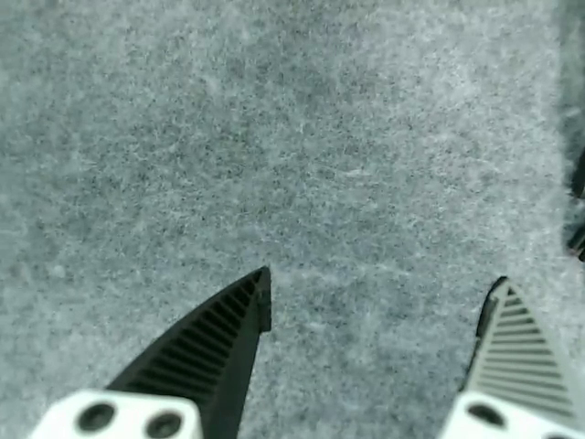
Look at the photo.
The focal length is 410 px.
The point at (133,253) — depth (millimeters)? 154 mm
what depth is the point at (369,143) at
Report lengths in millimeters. 151 mm
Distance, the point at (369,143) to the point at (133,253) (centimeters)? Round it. 10 cm
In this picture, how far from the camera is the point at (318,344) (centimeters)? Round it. 15 cm
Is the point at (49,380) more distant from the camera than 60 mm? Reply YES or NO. YES
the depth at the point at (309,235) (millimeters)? 152 mm
